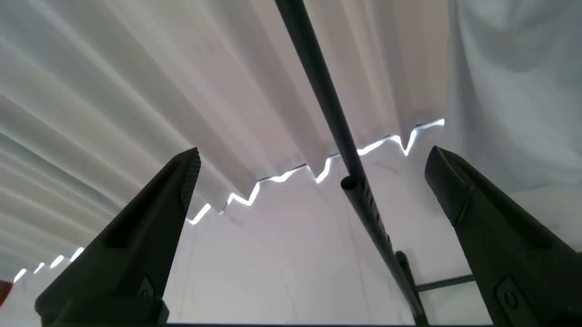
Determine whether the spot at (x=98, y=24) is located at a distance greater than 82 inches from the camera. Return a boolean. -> false
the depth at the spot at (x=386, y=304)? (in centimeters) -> 96.9 centimeters
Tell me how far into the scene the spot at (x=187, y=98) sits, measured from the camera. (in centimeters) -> 115.9 centimeters
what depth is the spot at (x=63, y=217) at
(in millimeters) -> 1461 millimeters
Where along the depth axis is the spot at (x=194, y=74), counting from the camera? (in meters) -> 1.065 meters
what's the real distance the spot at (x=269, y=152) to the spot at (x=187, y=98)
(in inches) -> 17.4 inches
